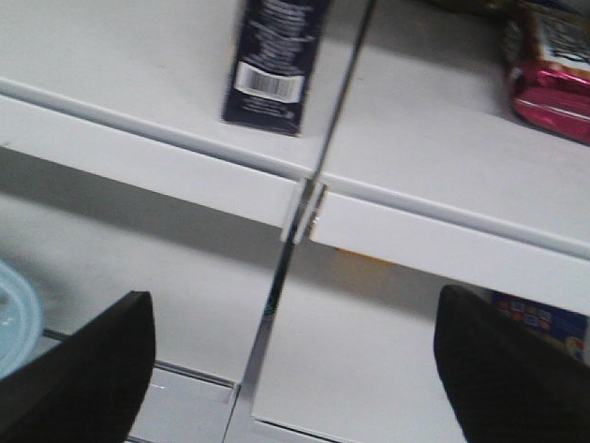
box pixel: x=272, y=58
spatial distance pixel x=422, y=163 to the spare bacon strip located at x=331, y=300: not in this picture
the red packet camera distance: 25.5 centimeters
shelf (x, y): x=118, y=73
